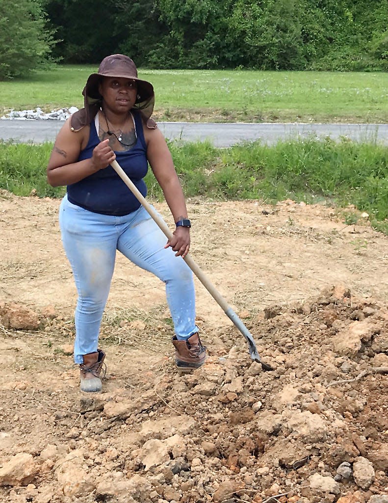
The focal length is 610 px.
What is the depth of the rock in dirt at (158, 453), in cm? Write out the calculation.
Edges: (138, 459), (183, 440)
Real size ≈ 21.8 cm
Size in the image = √((183 - 138)² + (459 - 440)²) = 49 px
Distance = focal length × real size / size in the image = 610 × 21.8 / 49 = 271.4 cm
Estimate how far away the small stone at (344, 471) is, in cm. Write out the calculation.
Edges: (344, 461), (344, 479)
Real size ≈ 7.3 cm
Size in the image = 479 - 461 = 18 px
Distance = focal length × real size / size in the image = 610 × 7.3 / 18 = 247.4 cm
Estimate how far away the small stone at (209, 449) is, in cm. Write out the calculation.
Edges: (202, 448), (217, 448)
Real size ≈ 7.1 cm
Size in the image = 217 - 202 = 15 px
Distance = focal length × real size / size in the image = 610 × 7.1 / 15 = 288.7 cm
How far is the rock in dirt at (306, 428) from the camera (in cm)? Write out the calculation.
Edges: (286, 426), (327, 426)
Real size ≈ 18.6 cm
Size in the image = 327 - 286 = 41 px
Distance = focal length × real size / size in the image = 610 × 18.6 / 41 = 276.7 cm
